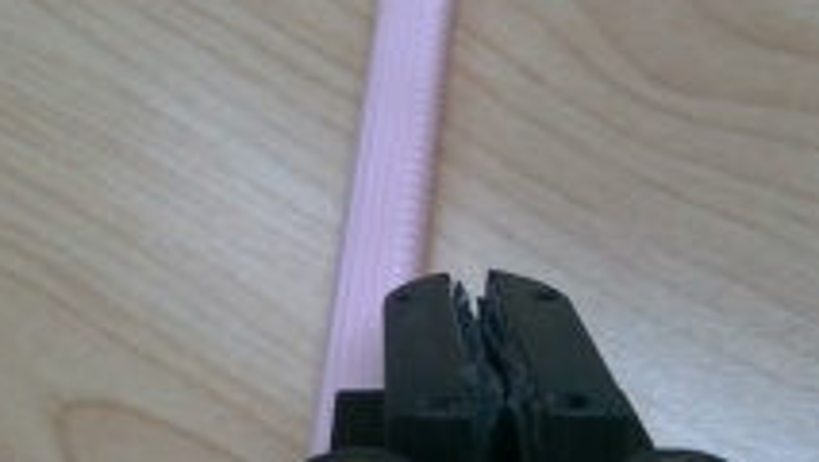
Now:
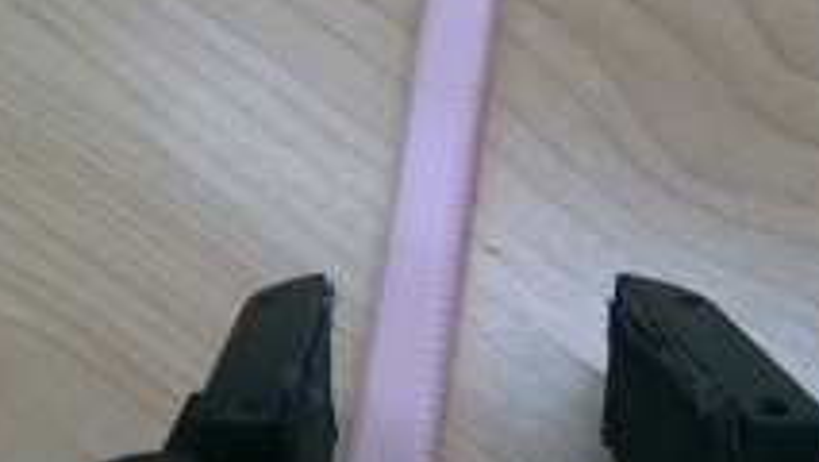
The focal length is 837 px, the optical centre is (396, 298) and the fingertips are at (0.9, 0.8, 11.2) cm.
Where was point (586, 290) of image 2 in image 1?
[559, 198]
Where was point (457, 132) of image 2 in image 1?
[421, 57]
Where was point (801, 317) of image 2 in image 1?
[782, 209]
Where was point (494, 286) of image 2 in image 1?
[467, 198]
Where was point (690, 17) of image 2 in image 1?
out of view
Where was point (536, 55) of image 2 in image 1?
out of view
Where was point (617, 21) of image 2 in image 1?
out of view
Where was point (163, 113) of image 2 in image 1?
[134, 62]
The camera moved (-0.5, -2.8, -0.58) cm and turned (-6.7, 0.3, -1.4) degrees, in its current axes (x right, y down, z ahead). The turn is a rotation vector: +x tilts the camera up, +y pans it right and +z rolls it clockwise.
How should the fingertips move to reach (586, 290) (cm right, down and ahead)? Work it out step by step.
Match in image 1: (559, 198)
Lens distortion: small
Corrected for the turn = (559, 198) rotated by (6.7, -0.3, 1.4) degrees = (561, 101)
Shift in y = 101 - 290 = -189 px
Pixels from centre = 101 - 298 = -197 px
Depth = (focal length * move down - pixels from centre * move ahead) / shift = (837 * (-2.8) - (-197) * (-0.58)) / (-189) = (-2343.6 - 114.26) / (-189) = -2457.86 / (-189) = 13.0 cm
Right of the camera = (x - centre x) * depth / focal length = (586 - 396) * 13.0 / 837 = 3.0 cm
Down from the camera = (y - centre y) * depth / focal length = (290 - 298) * 13.0 / 837 = -0.1 cm
Offset = (right, down, depth) - fingertips = (3.0, -0.1, 13.0) - (0.9, 0.8, 11.2) = (2.1, -0.9, 1.8) cm
Between the fingers? no
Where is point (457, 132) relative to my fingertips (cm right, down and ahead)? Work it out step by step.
Match in image 1: (421, 57)
Lens distortion: small
Corrected for the turn = (421, 57) rotated by (6.7, -0.3, 1.4) degrees = (425, -52)
Shift in y = -52 - 132 = -184 px
Pixels from centre = -52 - 298 = -350 px
Depth = (focal length * move down - pixels from centre * move ahead) / shift = (837 * (-2.8) - (-350) * (-0.58)) / (-184) = (-2343.6 - 203) / (-184) = -2546.6 / (-184) = 13.8 cm
Right of the camera = (x - centre x) * depth / focal length = (457 - 396) * 13.8 / 837 = 1.0 cm
Down from the camera = (y - centre y) * depth / focal length = (132 - 298) * 13.8 / 837 = -2.7 cm
Offset = (right, down, depth) - fingertips = (1.0, -2.7, 13.8) - (0.9, 0.8, 11.2) = (0.1, -3.5, 2.6) cm
Between the fingers? no
